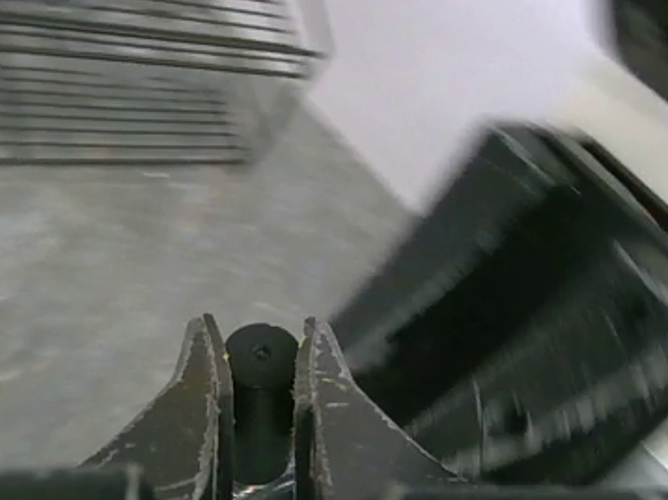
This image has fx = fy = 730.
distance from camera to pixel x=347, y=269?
28.2 inches
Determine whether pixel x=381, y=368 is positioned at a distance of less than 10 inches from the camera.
yep
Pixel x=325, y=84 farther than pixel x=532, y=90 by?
4.6 inches
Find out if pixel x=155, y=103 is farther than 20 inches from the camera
yep
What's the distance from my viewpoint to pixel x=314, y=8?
32.2 inches
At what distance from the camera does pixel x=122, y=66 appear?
27.2 inches
